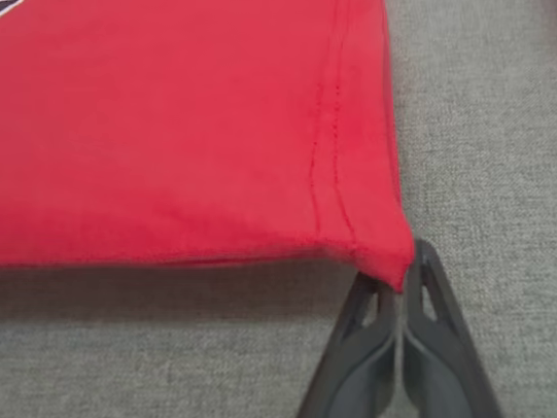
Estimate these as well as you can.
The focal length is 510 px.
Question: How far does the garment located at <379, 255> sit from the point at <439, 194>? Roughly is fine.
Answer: approximately 5 cm

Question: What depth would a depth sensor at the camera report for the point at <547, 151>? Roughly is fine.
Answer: approximately 13 cm

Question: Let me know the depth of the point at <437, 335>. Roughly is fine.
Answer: approximately 7 cm

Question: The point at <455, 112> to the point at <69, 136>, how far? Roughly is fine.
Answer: approximately 11 cm

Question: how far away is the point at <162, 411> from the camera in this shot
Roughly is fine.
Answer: approximately 12 cm

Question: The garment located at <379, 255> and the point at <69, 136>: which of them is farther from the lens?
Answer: the point at <69, 136>

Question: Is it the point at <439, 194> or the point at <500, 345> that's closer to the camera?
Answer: the point at <500, 345>

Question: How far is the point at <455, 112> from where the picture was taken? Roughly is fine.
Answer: approximately 15 cm

